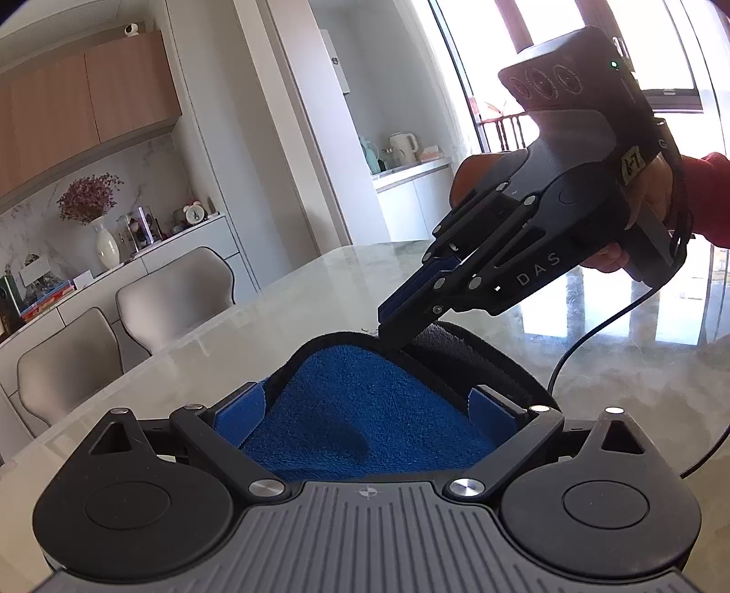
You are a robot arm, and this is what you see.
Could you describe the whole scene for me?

A glossy pale table stretches across a bright room, with a blue cloth item edged in black lying on it. A black gripper labelled DAS is held in someone's hand on the right, and the jaws of another gripper show along the bottom. Behind the table are grey chairs, white cabinets with items on top, and large windows.

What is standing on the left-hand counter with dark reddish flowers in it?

A white vase

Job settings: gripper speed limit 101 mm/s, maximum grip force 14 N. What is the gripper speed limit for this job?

The gripper speed limit is 101 mm/s.

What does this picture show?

A hand-held black gripper is reaching over a blue cloth item with black edging on a shiny table, seen from between another gripper's jaws.

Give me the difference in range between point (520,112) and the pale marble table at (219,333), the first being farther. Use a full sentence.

The front-to-back separation from the pale marble table at (219,333) back to point (520,112) is 1.28 m.

